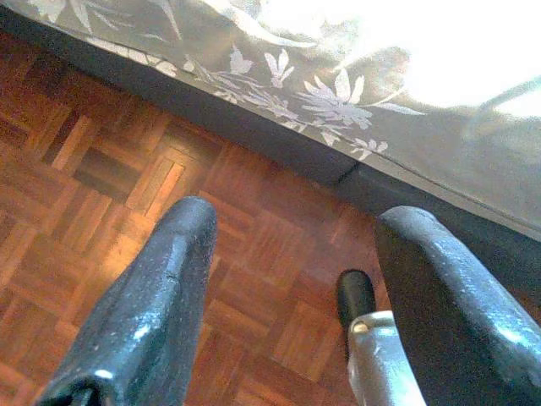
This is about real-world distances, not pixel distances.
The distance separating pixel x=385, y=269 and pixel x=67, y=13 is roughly 44 cm.
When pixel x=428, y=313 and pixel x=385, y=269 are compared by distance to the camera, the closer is pixel x=428, y=313.
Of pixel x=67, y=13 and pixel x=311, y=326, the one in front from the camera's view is pixel x=67, y=13.
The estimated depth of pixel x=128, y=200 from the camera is 72 cm.
